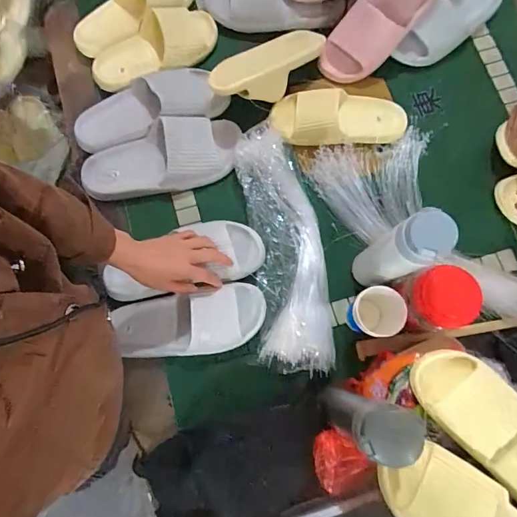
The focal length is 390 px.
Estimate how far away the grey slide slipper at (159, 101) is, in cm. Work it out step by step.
Edge pixels: (76, 142), (230, 98)
Real size parallel to the image plane ≈ 27.5 cm
Size in the image = √((230 − 76)² + (142 − 98)²) = 160 px
Depth = focal length × real size ÷ size in the image = 390 × 27.5 ÷ 160 = 67.0 cm
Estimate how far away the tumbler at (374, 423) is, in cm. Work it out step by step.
Edge pixels: (322, 404), (426, 436)
Real size parallel to the image plane ≈ 13.7 cm
Size in the image = √((426 − 322)² + (436 − 404)²) = 109 px
Depth = focal length × real size ÷ size in the image = 390 × 13.7 ÷ 109 = 49.0 cm
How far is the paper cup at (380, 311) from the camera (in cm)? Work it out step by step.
Edge pixels: (347, 313), (407, 313)
Real size parallel to the image plane ≈ 9.3 cm
Size in the image = 407 − 347 = 60 px
Depth = focal length × real size ÷ size in the image = 390 × 9.3 ÷ 60 = 60.5 cm
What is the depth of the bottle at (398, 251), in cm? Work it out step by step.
Edge pixels: (357, 283), (453, 219)
Real size parallel to the image plane ≈ 16.3 cm
Size in the image = √((453 − 357)² + (283 − 219)²) = 115 px
Depth = focal length × real size ÷ size in the image = 390 × 16.3 ÷ 115 = 55.3 cm
